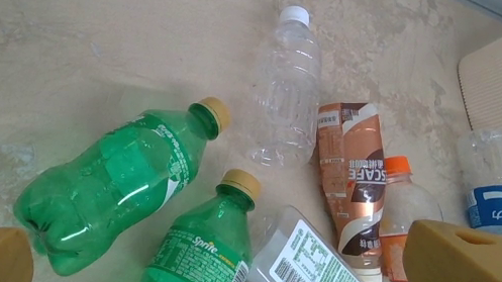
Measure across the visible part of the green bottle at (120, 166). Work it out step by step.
Physical size ≈ 5.8 cm
Edges: (100, 140), (156, 210)
Size in the image = sqrt((156 - 100)^2 + (210 - 140)^2) = 90 px
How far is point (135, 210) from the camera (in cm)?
24.2
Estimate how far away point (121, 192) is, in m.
0.23
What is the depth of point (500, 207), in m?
0.44
